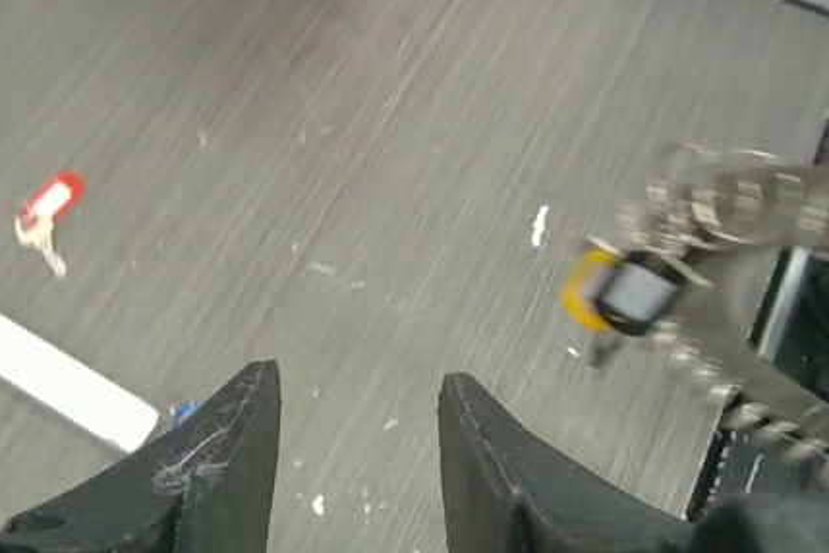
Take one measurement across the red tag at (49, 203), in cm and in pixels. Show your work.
Actual size ≈ 4.8 cm
Opposite edges: (29, 224), (78, 175)
Size in the image = √((78 - 29)² + (224 - 175)²) = 69 px
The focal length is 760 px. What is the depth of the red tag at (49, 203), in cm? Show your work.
Distance = focal length × actual size / size in the image = 760 × 4.8 / 69 = 52.9 cm
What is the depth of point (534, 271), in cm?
50.1
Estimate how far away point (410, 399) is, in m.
0.467
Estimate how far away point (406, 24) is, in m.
0.587
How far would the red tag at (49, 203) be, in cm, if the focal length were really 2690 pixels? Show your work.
Distance = focal length × actual size / size in the image = 2690 × 4.8 / 69 = 187.1 cm
